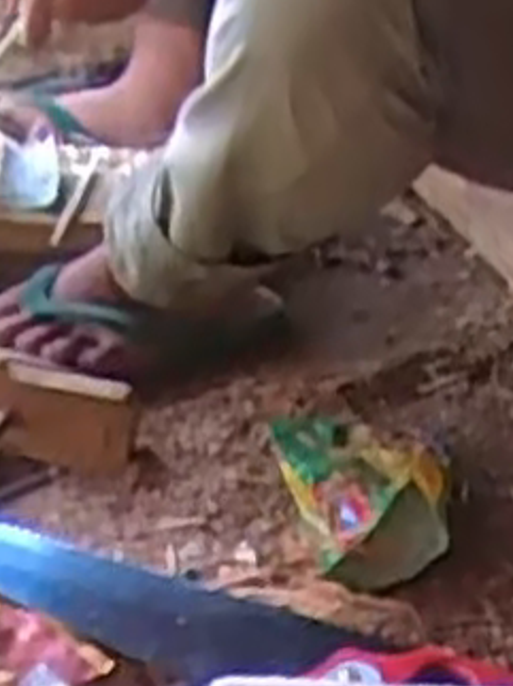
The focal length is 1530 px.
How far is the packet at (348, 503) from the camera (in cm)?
99.9
